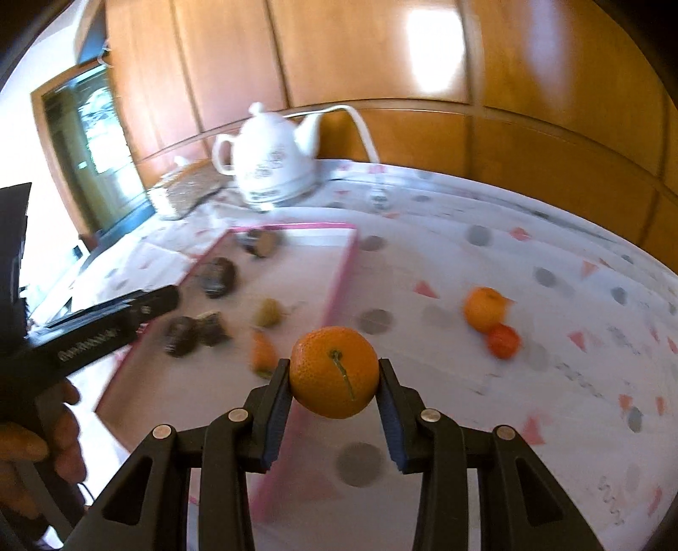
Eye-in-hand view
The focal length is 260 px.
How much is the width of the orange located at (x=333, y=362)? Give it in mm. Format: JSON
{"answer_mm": 36}
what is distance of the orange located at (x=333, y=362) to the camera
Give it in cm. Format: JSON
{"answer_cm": 9.7}
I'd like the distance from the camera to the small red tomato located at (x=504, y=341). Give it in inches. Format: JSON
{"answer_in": 6.8}
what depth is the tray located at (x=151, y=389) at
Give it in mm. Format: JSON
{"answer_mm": 196}
